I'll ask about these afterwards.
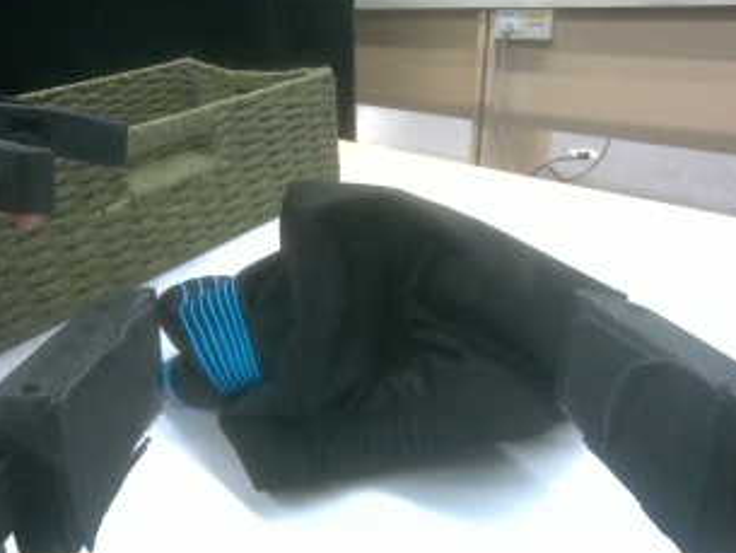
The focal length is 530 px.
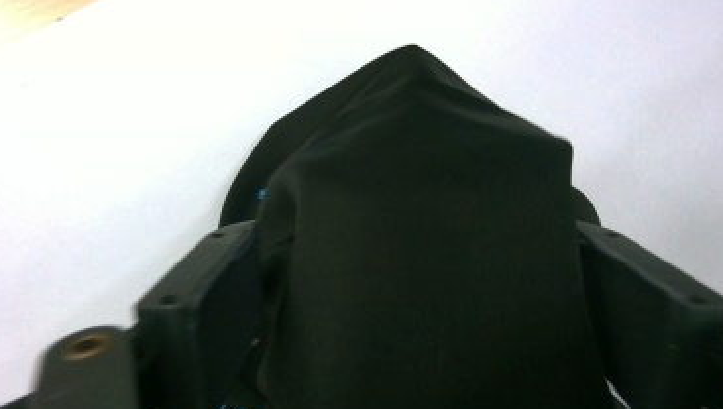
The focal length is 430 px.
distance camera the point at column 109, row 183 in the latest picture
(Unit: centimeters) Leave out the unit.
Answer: 23.1
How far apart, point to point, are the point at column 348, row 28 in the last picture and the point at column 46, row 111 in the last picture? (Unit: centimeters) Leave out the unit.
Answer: 18.9
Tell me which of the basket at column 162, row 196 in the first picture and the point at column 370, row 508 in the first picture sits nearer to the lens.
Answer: point at column 370, row 508 in the first picture
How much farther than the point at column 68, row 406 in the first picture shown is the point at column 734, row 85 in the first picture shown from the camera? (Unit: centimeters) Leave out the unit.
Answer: 137.3
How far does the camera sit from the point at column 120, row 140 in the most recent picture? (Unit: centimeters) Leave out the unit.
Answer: 24.4
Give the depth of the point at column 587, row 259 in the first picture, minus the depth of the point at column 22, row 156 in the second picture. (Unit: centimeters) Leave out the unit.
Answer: 18.7
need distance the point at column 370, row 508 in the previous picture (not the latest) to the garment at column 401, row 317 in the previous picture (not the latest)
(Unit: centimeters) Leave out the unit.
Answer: 8.9
